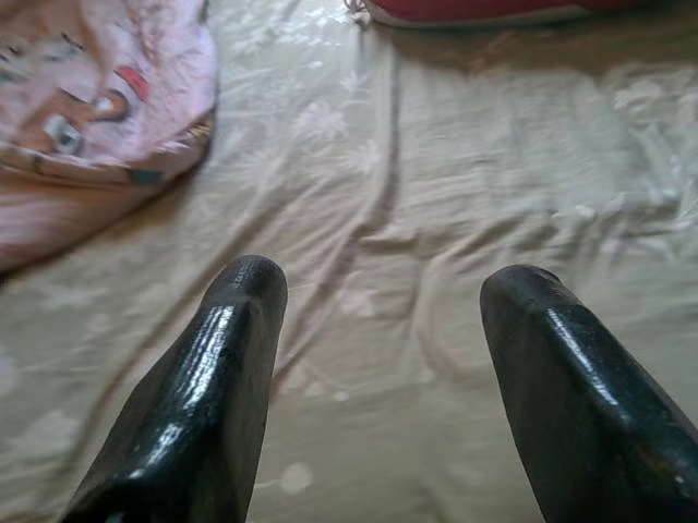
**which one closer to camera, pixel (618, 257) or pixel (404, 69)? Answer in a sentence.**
Pixel (618, 257) is closer to the camera.

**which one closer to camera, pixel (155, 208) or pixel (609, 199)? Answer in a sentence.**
Pixel (609, 199) is closer to the camera.

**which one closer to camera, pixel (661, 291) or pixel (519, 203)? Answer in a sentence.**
Pixel (661, 291) is closer to the camera.

